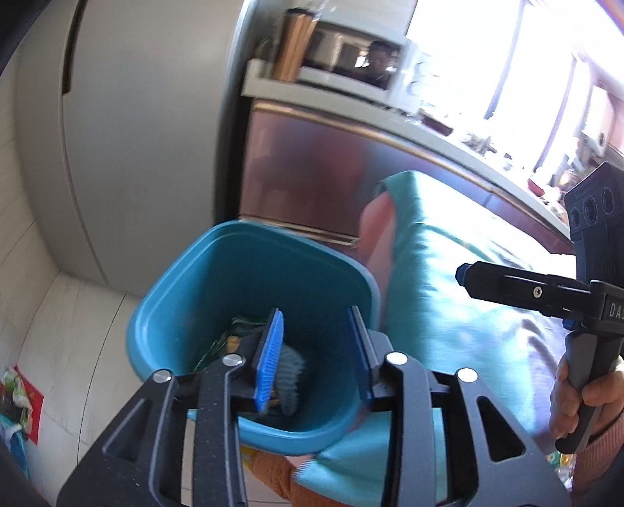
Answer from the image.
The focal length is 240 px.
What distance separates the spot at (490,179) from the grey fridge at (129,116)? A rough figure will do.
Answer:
97 centimeters
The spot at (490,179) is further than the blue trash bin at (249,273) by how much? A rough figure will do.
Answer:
28 centimeters
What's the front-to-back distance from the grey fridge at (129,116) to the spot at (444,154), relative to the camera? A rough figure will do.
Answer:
18 centimeters
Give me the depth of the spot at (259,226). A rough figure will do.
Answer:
26 centimeters
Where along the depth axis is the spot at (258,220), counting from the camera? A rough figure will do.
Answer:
67 centimeters
